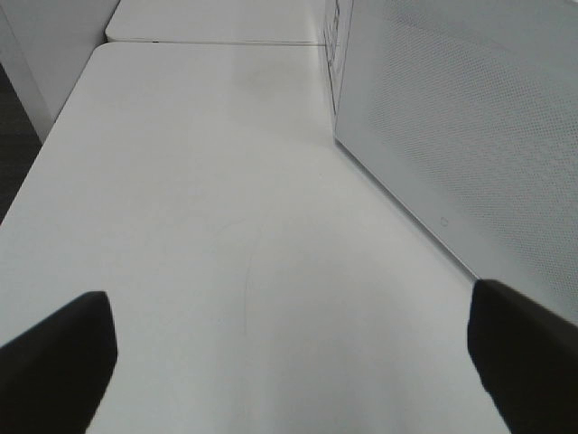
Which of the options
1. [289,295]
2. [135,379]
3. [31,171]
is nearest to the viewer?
[135,379]

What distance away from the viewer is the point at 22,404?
8.2cm

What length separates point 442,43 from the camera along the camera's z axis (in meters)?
0.348

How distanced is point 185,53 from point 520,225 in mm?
531

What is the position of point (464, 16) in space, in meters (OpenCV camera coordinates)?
(0.126, -0.129, 0.321)

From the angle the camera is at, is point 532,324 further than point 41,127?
No

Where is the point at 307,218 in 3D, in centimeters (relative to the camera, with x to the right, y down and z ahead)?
(2.2, 2.2, 47.4)

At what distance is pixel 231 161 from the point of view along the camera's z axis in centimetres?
52.9

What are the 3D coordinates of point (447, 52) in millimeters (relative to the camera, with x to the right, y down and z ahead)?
(124, -111, 347)

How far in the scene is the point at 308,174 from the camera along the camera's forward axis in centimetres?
51.7

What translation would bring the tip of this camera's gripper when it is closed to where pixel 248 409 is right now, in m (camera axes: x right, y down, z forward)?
(-0.029, 0.130, 0.223)

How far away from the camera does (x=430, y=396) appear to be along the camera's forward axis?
13.98 inches

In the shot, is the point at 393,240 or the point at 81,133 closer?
the point at 393,240

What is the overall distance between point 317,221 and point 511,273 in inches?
7.31

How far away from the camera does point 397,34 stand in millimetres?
384

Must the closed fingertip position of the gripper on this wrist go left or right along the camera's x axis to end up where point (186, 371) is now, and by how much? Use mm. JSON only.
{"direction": "left", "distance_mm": 81}

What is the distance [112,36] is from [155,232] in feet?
1.337

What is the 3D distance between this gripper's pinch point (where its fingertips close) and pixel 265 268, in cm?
31.2

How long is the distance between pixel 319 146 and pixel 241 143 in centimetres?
9.6

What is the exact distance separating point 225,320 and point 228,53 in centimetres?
44.3

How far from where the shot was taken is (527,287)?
14.40 inches

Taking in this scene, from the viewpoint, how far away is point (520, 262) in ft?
1.193

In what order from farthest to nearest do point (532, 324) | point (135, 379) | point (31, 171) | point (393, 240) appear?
point (31, 171)
point (393, 240)
point (135, 379)
point (532, 324)

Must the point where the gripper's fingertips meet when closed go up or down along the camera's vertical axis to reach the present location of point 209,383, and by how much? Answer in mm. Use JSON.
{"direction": "down", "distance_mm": 116}

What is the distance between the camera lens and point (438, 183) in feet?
1.356

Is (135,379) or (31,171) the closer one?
(135,379)
